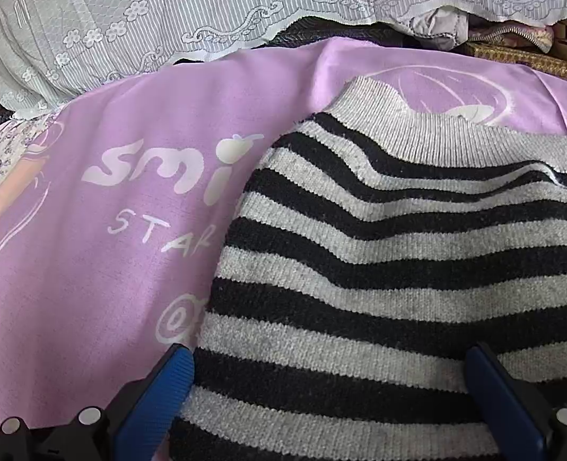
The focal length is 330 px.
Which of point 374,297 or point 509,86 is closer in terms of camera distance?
point 374,297

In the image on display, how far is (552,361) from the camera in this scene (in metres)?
0.079

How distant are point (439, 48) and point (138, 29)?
52.1 centimetres

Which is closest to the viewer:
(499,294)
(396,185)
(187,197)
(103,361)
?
(499,294)

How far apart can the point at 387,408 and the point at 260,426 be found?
0.041 m

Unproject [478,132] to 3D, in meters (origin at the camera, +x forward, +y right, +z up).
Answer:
(0.202, 0.139, 0.075)

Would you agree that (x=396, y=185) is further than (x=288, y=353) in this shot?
Yes

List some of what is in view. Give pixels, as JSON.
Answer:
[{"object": "purple bedsheet", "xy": [38, 333]}]

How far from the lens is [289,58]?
36.3 centimetres

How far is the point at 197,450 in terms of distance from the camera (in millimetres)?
84

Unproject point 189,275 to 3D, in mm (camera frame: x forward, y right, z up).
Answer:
(161, -48, -22)

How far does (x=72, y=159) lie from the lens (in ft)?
0.970

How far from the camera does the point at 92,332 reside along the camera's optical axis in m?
0.138

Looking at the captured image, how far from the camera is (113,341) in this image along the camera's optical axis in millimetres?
136

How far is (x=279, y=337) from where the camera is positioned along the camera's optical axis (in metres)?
0.110

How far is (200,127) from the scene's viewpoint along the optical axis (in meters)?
0.271

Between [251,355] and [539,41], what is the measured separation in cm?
58.6

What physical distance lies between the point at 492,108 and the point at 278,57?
260 mm
